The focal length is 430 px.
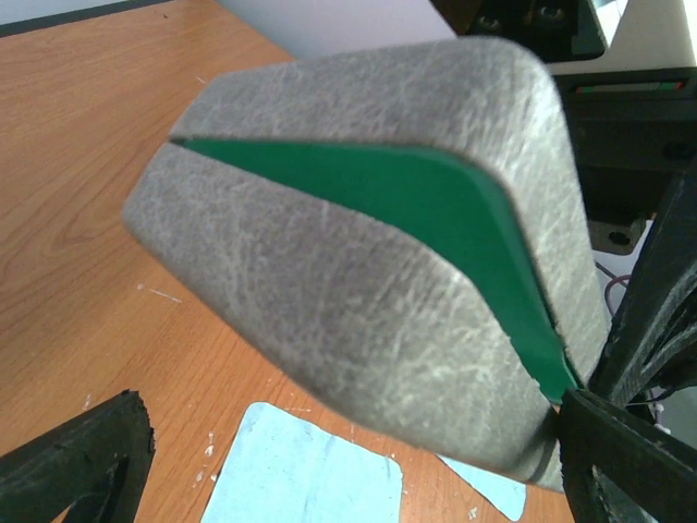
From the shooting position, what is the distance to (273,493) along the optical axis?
27.8 centimetres

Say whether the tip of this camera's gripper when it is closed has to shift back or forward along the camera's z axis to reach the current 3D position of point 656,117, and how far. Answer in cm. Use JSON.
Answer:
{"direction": "forward", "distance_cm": 2.8}

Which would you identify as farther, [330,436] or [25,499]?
[330,436]

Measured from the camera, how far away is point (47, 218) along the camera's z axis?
1.027ft

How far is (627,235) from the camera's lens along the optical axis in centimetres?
16.1

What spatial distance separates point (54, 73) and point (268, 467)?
407 millimetres

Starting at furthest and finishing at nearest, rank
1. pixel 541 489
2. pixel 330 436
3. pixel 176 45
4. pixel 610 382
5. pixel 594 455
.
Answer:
pixel 176 45 → pixel 541 489 → pixel 330 436 → pixel 610 382 → pixel 594 455

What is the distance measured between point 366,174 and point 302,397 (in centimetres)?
30.4

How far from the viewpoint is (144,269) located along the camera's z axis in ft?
1.076

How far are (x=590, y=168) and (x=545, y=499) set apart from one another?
1.169 ft

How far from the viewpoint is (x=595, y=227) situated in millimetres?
167

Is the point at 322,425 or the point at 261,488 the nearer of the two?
the point at 261,488

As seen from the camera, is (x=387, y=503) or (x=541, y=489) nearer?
(x=387, y=503)

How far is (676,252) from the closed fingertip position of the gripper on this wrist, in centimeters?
9.2

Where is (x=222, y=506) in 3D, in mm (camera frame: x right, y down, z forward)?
(-75, 149, 258)

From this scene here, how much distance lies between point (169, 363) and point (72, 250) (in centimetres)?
11.1

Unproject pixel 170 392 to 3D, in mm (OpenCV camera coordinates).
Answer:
(-117, 87, 284)

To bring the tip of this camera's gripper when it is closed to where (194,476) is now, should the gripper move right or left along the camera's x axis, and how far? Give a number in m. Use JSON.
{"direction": "left", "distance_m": 0.094}

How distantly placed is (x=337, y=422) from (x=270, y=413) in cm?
5.5

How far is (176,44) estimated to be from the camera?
534 mm

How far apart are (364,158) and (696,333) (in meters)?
0.133

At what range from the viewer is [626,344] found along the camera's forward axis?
4.18 inches

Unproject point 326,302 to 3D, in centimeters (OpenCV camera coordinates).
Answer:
(-0.2, 0.4, 4.7)

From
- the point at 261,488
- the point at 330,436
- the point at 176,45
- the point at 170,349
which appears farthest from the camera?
the point at 176,45

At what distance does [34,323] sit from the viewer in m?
0.267

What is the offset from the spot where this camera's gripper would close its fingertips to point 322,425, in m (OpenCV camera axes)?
(-0.018, 0.089, 0.229)

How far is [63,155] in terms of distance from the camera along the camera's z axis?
353 millimetres
